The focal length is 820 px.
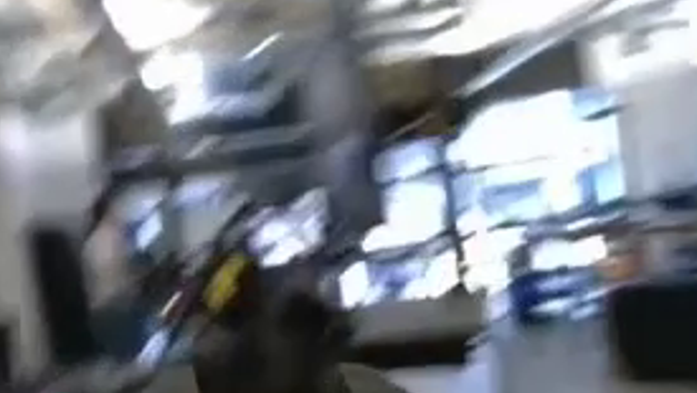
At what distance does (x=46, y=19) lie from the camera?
15.284 feet

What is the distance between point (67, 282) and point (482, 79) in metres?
2.967

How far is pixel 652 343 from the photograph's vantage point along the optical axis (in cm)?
478.8

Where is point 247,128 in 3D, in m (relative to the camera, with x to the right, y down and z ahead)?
(-0.670, -0.439, 5.323)

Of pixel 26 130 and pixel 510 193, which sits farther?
pixel 510 193

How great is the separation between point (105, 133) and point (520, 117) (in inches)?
105.19

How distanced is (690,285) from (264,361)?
445.4 cm

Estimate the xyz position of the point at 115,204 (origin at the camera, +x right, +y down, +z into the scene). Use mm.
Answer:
(-1462, 42, 5003)

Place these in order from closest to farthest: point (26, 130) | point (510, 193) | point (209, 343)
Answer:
point (209, 343)
point (26, 130)
point (510, 193)

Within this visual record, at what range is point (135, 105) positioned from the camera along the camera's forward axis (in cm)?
518.0

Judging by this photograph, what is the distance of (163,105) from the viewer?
17.137 feet

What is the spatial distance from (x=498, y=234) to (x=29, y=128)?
3.087 metres

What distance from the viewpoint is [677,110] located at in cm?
535.3

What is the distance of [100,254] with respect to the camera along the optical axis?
494.0 centimetres

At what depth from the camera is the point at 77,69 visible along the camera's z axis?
16.681ft

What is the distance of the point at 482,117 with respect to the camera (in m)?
5.684

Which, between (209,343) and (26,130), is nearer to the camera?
(209,343)

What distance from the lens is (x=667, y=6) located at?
5410 millimetres

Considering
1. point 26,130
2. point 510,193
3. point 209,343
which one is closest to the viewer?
point 209,343

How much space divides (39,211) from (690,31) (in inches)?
159.32

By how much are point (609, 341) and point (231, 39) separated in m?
2.913

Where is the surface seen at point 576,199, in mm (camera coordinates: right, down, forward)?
(1385, 27, 5507)
